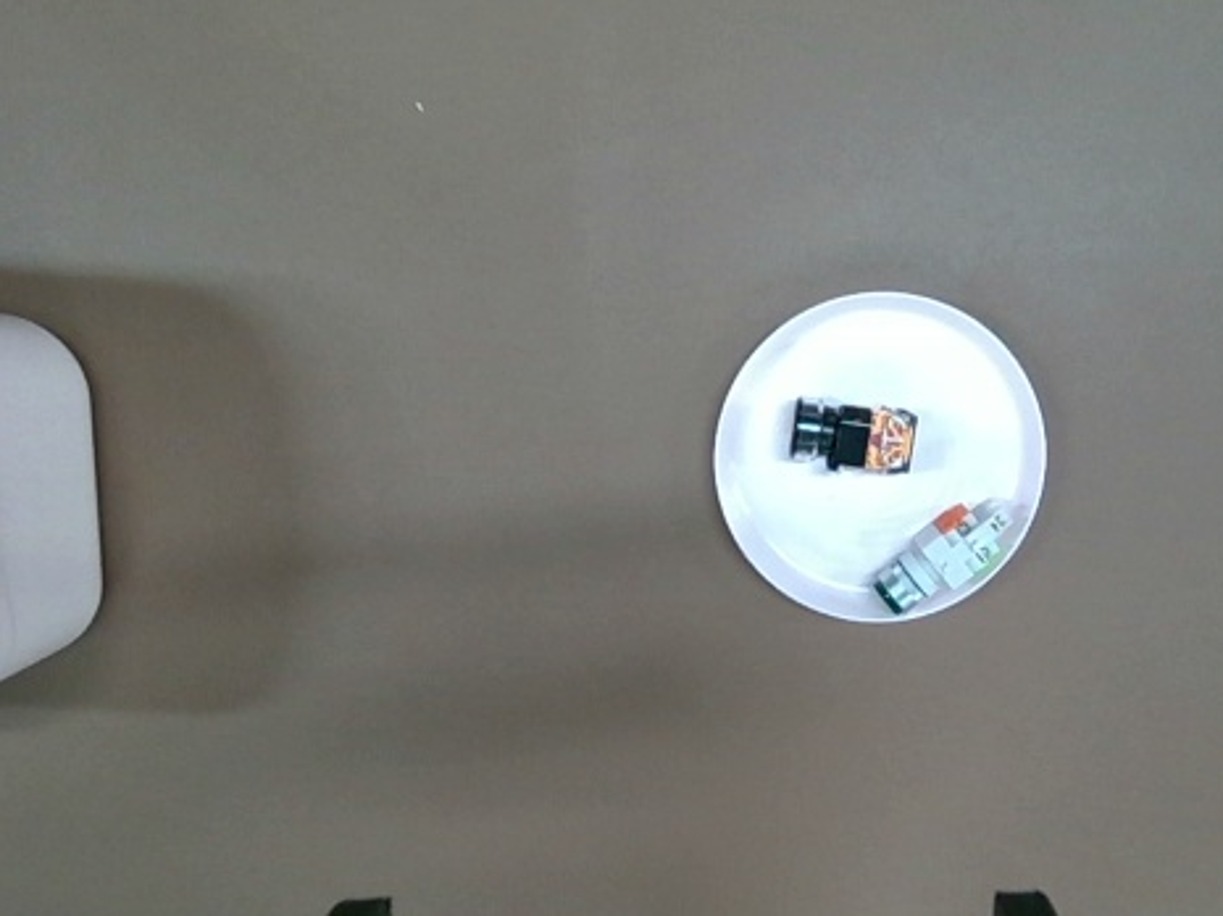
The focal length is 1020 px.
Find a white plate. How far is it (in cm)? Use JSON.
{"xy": [816, 527], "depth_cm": 59.0}
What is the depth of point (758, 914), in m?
0.639
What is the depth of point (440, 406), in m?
0.585
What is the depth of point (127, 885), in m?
0.645
